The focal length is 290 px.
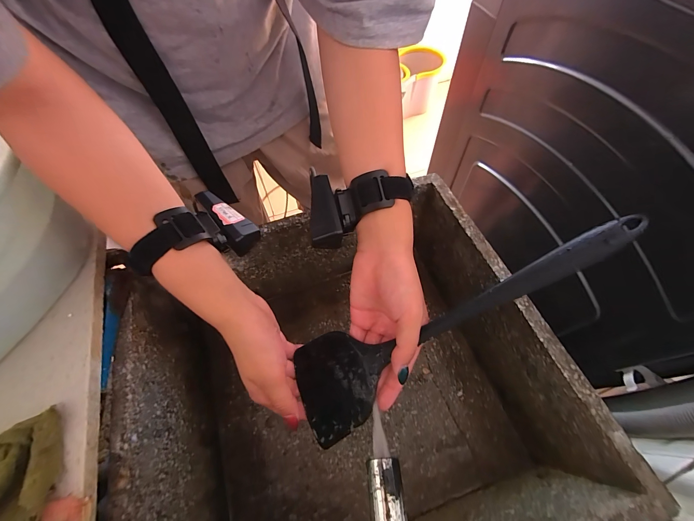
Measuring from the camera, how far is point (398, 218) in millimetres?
256

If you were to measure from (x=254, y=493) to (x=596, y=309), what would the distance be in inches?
22.05

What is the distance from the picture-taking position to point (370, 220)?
26.5 cm

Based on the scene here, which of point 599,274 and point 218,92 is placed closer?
point 218,92

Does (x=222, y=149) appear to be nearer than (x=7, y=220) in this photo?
No

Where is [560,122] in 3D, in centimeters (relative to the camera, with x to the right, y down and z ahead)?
(39.4, -25.4, 53.8)

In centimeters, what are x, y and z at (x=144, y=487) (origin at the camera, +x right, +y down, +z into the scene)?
(-20.3, 22.7, 29.2)

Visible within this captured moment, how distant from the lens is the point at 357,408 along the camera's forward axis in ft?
0.838

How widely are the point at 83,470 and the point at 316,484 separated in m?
0.296

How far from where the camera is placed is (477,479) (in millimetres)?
427

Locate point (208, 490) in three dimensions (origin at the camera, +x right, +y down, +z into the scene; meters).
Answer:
(-0.186, 0.310, 0.393)

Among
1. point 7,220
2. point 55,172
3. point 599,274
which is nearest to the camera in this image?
point 55,172

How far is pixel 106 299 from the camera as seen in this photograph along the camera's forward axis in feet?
1.147

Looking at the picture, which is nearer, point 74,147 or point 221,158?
point 74,147

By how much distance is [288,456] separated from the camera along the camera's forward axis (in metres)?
0.454

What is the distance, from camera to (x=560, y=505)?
30.0 cm

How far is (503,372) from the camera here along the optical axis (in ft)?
1.411

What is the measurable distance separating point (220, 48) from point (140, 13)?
7.3cm

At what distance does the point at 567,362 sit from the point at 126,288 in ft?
1.727

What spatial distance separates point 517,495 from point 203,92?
61.0 centimetres

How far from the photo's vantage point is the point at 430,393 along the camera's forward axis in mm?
487

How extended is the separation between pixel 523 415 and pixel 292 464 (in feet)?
1.145

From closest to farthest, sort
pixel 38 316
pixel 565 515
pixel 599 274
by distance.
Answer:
pixel 565 515 → pixel 38 316 → pixel 599 274
